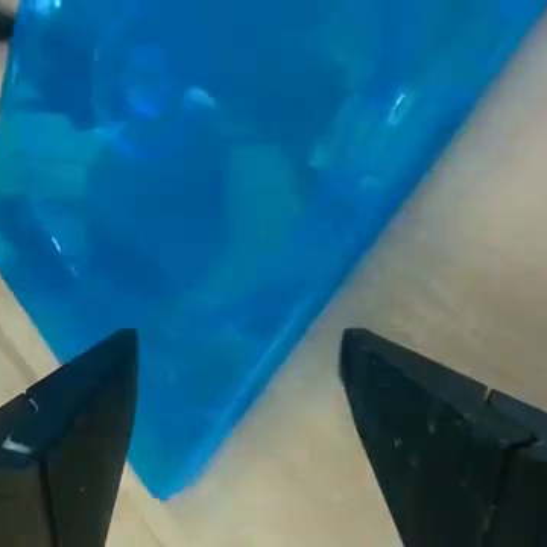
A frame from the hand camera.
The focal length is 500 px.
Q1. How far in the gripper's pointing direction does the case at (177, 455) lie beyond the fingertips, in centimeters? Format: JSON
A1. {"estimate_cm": 3.0}

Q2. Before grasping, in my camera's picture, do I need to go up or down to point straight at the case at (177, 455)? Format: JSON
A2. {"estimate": "down"}

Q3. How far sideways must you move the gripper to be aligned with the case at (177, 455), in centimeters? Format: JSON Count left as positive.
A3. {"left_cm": 2.0}

